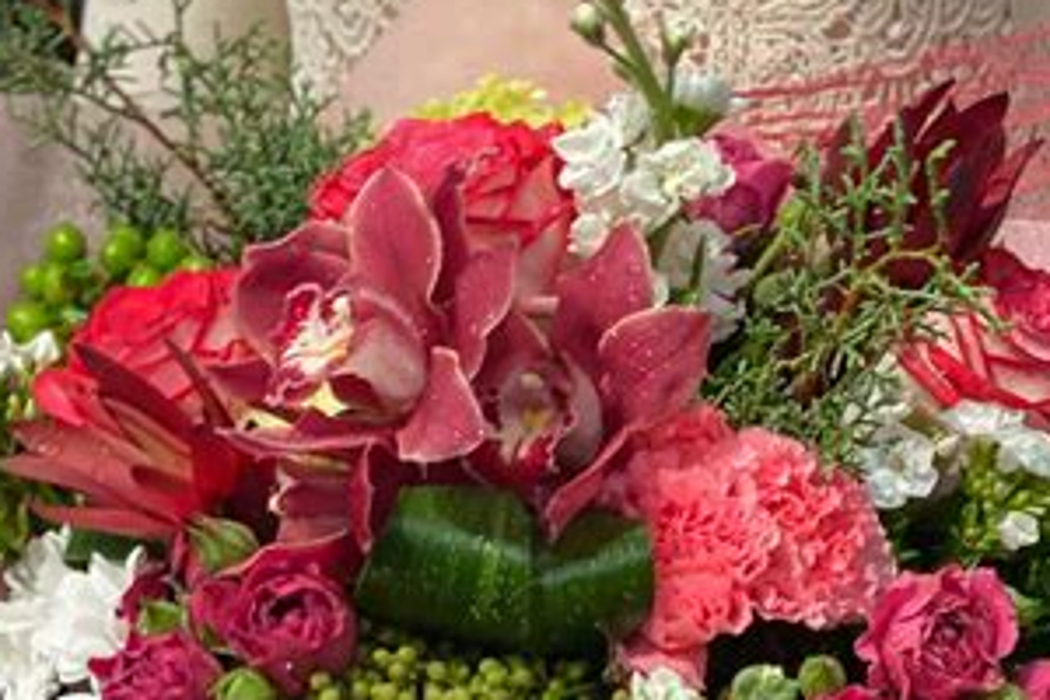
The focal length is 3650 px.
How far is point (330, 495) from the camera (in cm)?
85.7
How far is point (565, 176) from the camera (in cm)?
86.3
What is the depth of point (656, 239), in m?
0.87
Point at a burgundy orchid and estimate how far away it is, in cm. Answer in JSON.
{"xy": [446, 362], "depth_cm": 83.1}
